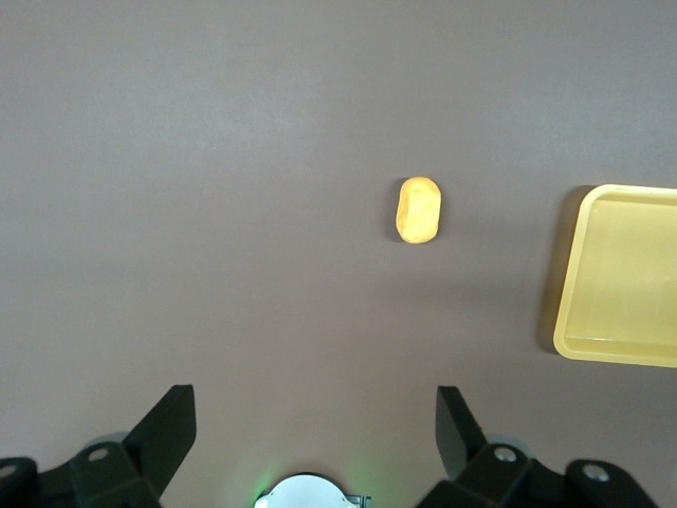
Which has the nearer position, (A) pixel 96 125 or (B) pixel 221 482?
(A) pixel 96 125

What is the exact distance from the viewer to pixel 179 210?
598 millimetres

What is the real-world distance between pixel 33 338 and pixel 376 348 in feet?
1.82

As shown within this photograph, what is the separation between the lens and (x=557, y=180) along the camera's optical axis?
558 millimetres

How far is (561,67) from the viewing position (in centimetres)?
52.8

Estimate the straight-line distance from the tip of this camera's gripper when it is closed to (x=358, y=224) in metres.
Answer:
0.44

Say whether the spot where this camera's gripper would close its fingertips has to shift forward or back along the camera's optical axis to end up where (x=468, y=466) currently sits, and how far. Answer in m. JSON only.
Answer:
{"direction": "back", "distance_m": 0.058}

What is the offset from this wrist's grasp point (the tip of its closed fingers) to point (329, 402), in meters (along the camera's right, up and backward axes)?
(-0.009, -0.168, -0.488)

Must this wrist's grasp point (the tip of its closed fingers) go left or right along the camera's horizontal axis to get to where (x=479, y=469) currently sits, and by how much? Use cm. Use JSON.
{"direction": "right", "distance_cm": 4.4}

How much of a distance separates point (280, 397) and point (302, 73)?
485mm

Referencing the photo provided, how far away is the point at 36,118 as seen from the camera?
0.58m

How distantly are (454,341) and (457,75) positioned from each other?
0.38m

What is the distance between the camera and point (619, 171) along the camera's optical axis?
1.805 feet

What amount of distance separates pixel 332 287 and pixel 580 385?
1.333 ft

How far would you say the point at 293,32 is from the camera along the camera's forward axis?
0.54 metres

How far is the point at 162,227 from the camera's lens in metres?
0.60

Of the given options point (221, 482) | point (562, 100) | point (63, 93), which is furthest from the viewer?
point (221, 482)

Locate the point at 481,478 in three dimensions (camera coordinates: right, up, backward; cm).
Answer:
(3.3, -5.2, -9.6)

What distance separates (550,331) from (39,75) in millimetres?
818

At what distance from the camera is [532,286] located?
1.940ft

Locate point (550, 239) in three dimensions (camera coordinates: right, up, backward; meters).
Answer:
(0.294, 0.026, -0.575)

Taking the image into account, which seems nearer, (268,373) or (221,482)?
(268,373)

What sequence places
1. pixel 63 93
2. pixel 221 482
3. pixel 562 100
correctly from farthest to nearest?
pixel 221 482, pixel 63 93, pixel 562 100

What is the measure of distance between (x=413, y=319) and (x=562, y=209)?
0.852ft

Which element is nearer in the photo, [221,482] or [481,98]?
[481,98]

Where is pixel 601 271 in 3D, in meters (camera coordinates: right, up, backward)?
(0.372, -0.019, -0.583)

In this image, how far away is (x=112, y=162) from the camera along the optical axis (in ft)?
1.93
